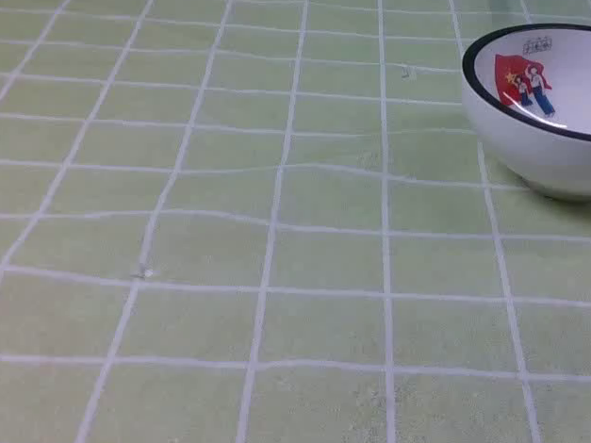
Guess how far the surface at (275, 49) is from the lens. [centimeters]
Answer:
48.7 centimeters
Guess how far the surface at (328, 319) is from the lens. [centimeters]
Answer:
31.3 centimeters
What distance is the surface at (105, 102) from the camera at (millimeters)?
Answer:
436 millimeters
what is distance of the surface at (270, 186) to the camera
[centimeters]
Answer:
38.0 centimeters
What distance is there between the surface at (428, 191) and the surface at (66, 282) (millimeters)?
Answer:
155 millimeters
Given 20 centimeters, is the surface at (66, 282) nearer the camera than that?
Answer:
no
